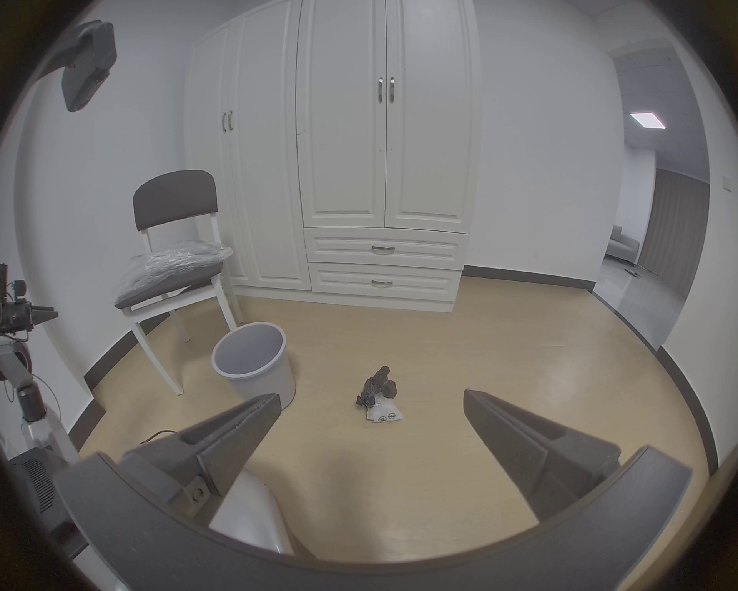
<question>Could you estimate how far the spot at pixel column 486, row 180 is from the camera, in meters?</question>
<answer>1.138</answer>
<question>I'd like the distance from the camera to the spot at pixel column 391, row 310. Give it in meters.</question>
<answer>1.095</answer>
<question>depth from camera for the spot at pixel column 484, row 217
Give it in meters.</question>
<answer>1.269</answer>
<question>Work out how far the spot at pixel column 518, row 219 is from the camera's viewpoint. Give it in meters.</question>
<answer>1.219</answer>
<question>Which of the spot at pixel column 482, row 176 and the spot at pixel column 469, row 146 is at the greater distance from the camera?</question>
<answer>spot at pixel column 482, row 176</answer>
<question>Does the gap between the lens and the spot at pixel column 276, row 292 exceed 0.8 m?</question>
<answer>yes</answer>
